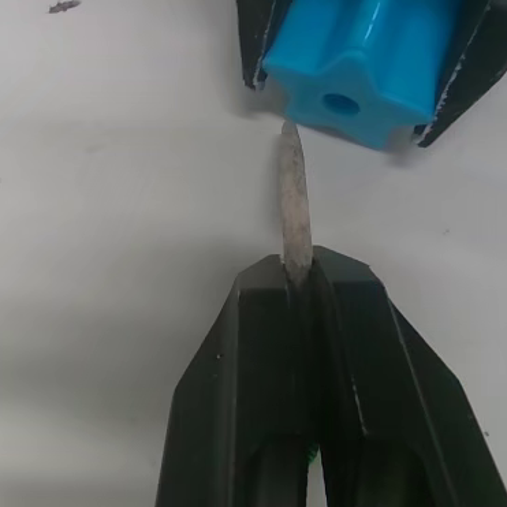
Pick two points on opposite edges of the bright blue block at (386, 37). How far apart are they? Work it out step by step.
Actual size ≈ 3.0 cm
Edges: (291, 5), (443, 56)
Apparent size = √((443 − 291)² + (56 − 5)²) = 160 px
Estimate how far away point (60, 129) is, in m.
0.12
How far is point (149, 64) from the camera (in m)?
0.12
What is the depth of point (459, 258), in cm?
11.0
